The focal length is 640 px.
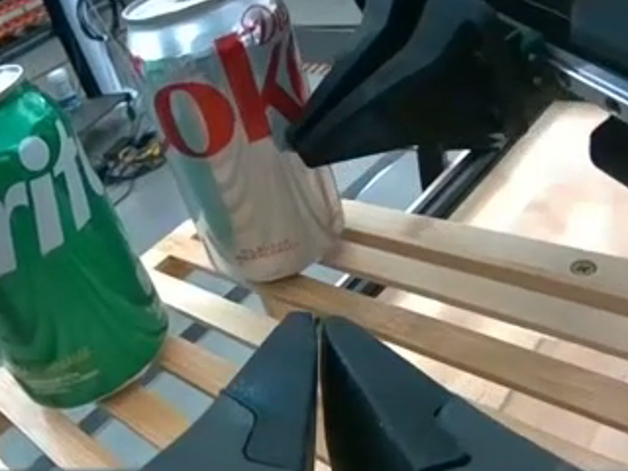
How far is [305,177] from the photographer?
269 millimetres

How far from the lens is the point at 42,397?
0.234 meters

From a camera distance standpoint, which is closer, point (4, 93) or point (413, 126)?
point (4, 93)

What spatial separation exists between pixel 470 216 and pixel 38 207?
433 millimetres

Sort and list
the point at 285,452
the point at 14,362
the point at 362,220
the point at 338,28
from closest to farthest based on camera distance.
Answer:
the point at 285,452, the point at 14,362, the point at 362,220, the point at 338,28

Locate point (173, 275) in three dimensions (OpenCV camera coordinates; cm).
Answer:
(-7.1, 2.0, 31.6)

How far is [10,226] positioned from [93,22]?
3.354 m

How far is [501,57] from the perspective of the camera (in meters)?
0.211

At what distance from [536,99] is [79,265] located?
0.554 ft

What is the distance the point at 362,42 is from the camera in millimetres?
242

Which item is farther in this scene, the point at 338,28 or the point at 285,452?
the point at 338,28

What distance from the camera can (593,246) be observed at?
50.0 cm

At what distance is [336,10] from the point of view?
3.876 meters

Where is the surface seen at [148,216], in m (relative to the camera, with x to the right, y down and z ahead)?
(-0.662, -0.074, 2.483)

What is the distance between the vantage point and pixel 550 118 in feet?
2.172

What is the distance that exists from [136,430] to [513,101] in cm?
17.9

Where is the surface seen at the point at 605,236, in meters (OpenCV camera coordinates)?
(0.221, 0.001, 0.505)

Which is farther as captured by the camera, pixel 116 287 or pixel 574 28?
pixel 116 287

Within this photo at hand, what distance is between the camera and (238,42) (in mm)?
225

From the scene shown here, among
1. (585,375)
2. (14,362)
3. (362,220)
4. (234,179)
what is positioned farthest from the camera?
(362,220)

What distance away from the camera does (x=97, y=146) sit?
316.1cm

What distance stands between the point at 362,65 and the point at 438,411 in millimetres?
189

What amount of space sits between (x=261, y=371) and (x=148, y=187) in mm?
2715
